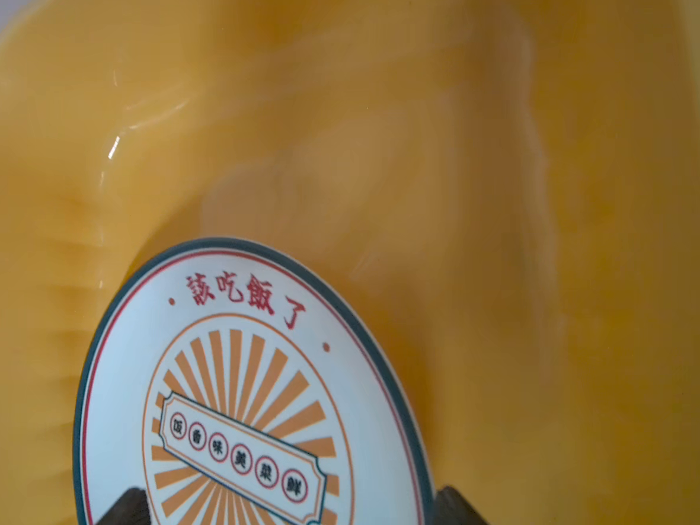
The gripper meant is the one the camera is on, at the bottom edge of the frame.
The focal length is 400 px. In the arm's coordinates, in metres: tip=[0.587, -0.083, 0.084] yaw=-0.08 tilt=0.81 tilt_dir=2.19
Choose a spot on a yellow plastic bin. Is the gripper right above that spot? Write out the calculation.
Yellow plastic bin: pixel (480, 118)
Spot straight below the gripper: (357, 461)
Error right in the image: about 0.040 m
Error up in the image: about 0.104 m
Image right, in the arm's axes = (cos(yaw), sin(yaw)) = (cos(-0.08), sin(-0.08)) = (0.997, -0.080)
Image up, in the arm's axes = (-sin(yaw), cos(yaw)) = (0.080, 0.997)
Move = error right * image right + error up * image up = 0.040 * (0.997, -0.080) + 0.104 * (0.080, 0.997) = (0.048, 0.100) m
Goal = tip + move = (0.587, -0.083) + (0.048, 0.100) = (0.635, 0.017) m
Distance to move = sqrt(0.048^2 + 0.100^2) = 0.111 m
Lined up (within 0.02 m)? 0.111 >= 0.02, so no
